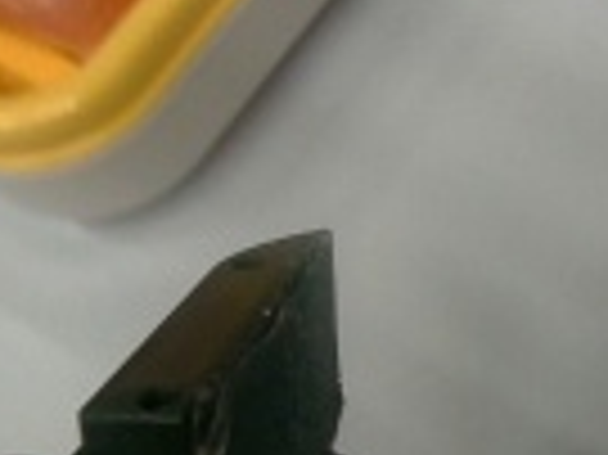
From the lens, the spot at (358, 195) is about 17.3 centimetres away.
From the lens, the spot at (520, 173) is about 16.7 centimetres away.
In this image, the depth of the spot at (592, 421) is roughly 14.7 centimetres.
In camera coordinates, the spot at (272, 56) has a depth of 17.2 centimetres.
The distance from the camera to the spot at (173, 371) comes out to 6.6 centimetres.
From the spot at (592, 421) to the spot at (173, 371) it is 9.9 centimetres.
Relative to the camera, the spot at (461, 286) sits at a depth of 16.1 centimetres.
